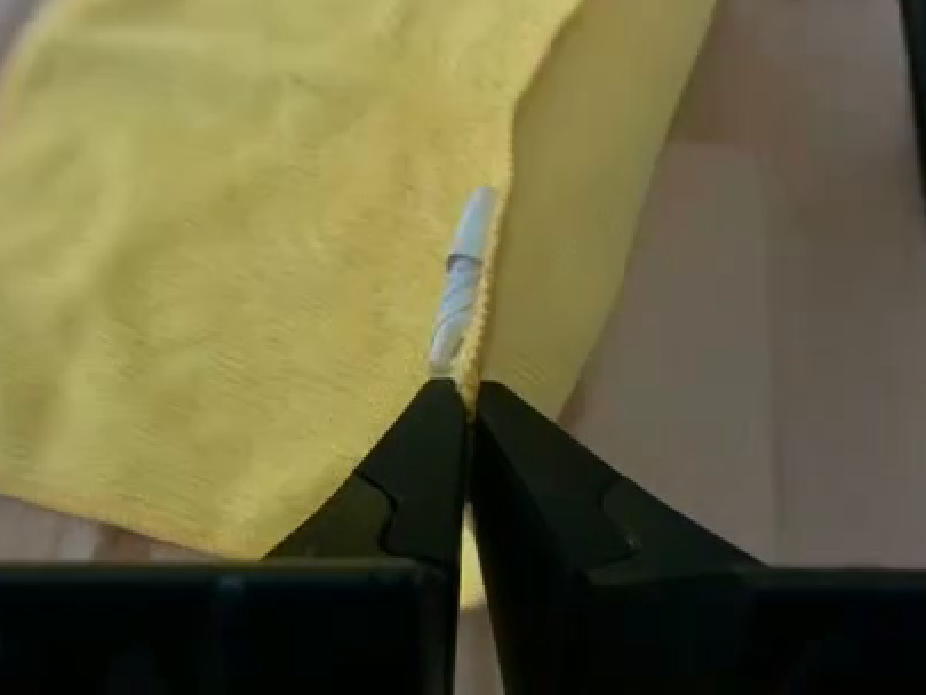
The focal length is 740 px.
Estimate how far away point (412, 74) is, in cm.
24.5
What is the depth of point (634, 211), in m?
0.23
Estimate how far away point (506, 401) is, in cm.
9.5
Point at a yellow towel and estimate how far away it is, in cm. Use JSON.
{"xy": [138, 355], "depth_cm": 21.4}
